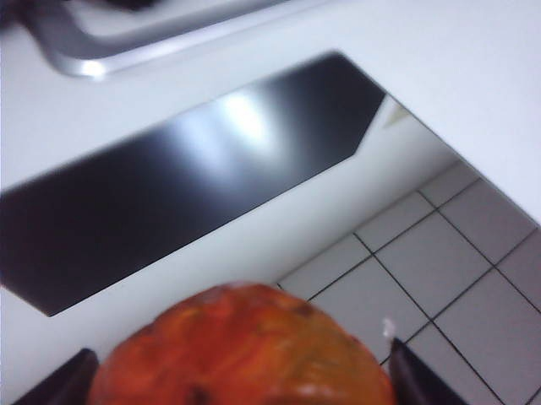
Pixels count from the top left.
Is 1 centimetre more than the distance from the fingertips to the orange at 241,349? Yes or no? No
